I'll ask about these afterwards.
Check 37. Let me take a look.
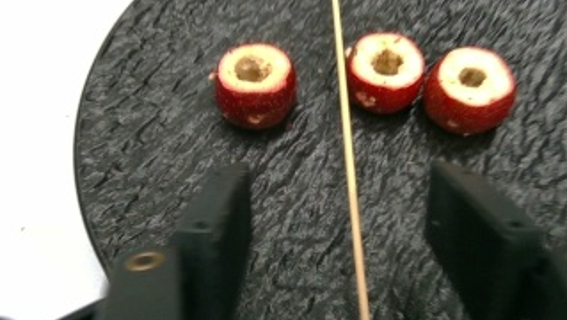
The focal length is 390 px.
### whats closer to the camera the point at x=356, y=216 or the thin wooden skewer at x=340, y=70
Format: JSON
{"value": "point at x=356, y=216"}

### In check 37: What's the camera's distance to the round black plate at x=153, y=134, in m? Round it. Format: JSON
{"value_m": 0.14}

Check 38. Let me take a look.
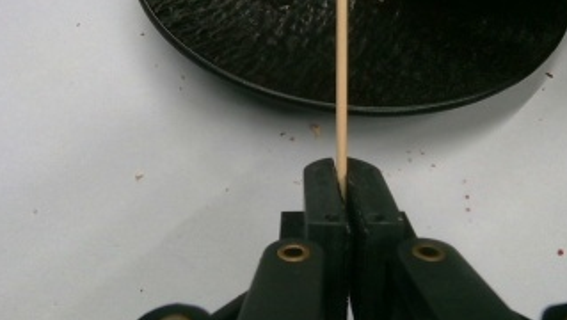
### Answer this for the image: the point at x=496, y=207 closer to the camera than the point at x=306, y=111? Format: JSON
{"value": true}

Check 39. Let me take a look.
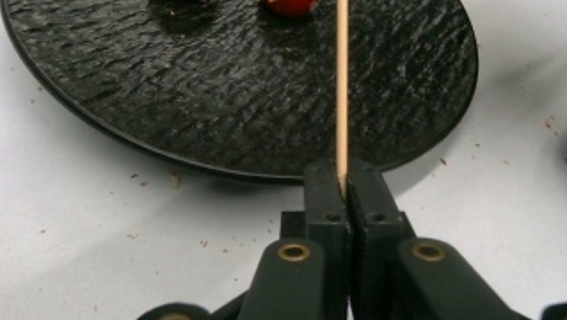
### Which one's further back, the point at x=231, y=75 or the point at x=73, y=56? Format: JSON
{"value": "point at x=231, y=75"}

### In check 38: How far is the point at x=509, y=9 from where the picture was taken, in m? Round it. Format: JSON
{"value_m": 0.17}

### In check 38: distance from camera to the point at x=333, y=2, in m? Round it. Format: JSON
{"value_m": 0.19}

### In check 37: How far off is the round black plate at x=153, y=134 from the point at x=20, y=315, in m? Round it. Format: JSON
{"value_m": 0.08}

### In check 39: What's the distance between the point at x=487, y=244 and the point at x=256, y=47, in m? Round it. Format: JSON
{"value_m": 0.13}

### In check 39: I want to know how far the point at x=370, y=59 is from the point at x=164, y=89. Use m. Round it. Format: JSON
{"value_m": 0.10}

